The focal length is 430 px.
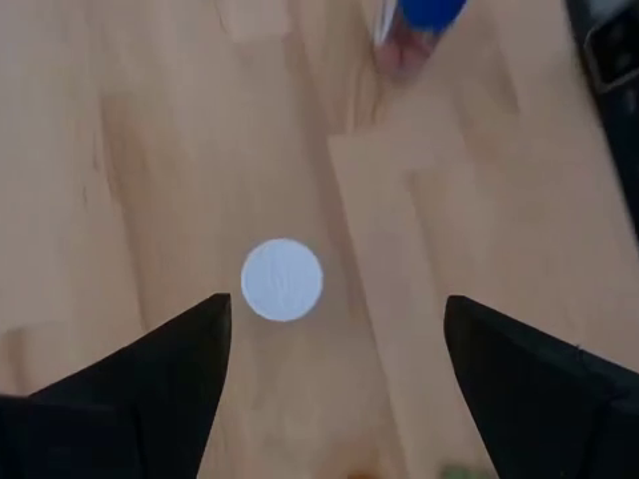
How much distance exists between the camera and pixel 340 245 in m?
0.284

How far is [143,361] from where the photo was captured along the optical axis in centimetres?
6.8

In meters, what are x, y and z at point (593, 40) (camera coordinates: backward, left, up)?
(-0.301, -0.189, 0.137)

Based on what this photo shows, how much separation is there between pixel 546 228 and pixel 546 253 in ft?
0.058

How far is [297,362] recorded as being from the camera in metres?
0.271

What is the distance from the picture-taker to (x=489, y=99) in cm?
30.9

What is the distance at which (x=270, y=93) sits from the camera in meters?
0.291

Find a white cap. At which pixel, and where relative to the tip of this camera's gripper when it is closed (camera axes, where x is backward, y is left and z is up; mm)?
[282, 278], offset (-89, 24, 2)

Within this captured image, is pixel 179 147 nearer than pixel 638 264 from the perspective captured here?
Yes

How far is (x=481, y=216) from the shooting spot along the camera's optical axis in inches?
11.71

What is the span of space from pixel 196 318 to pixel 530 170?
0.286 meters

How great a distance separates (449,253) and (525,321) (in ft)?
0.226

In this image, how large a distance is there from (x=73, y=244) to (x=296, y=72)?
183mm

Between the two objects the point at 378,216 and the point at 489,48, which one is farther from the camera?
the point at 489,48

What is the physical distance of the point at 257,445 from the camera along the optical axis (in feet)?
0.861

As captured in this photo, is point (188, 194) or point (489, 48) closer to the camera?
point (188, 194)

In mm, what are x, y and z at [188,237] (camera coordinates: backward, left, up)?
(-273, 84, 1)

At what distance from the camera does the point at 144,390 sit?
2.36 inches
